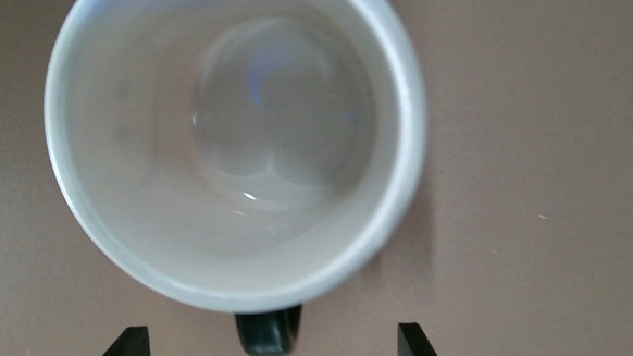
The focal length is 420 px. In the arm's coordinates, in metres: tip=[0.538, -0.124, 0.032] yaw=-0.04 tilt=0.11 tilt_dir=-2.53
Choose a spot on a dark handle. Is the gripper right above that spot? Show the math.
Dark handle: at (268, 331)
Spot straight below the gripper: (275, 330)
Error right in the picture ≈ 0.002 m
Error up in the picture ≈ 0.012 m
Picture right, in the arm's axes = (cos(yaw), sin(yaw)) = (cos(-0.04), sin(-0.04)) = (0.999, -0.040)
Picture up, in the arm's axes = (-sin(yaw), cos(yaw)) = (0.040, 0.999)
Move = error right * picture right + error up * picture up = 0.002 * (0.999, -0.040) + 0.012 * (0.040, 0.999) = (0.002, 0.012) m
Target = tip + move = (0.538, -0.124) + (0.002, 0.012) = (0.540, -0.112) m
Distance to move = sqrt(0.002^2 + 0.012^2) = 0.012 m
Lined up (within 0.02 m)? 0.012 < 0.02, so yes
